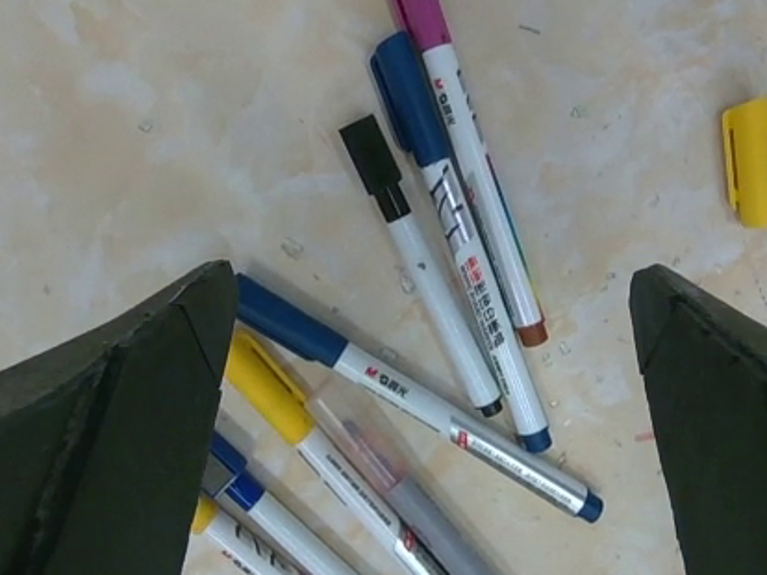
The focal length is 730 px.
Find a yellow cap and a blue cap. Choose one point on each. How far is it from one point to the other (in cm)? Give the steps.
Yellow cap: pixel (260, 377), depth ≈ 23.1 cm
Blue cap: pixel (399, 75), depth ≈ 22.6 cm
Difference in the image plane ≈ 10.6 cm
Depth difference = 23.1 - 22.6 = 0.5 cm
Total distance = √(difference in the image plane² + depth difference²) = √(10.6² + 0.5²) = 10.6 cm
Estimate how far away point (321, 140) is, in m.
0.237
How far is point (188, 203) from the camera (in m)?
0.238
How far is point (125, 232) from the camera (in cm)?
23.8
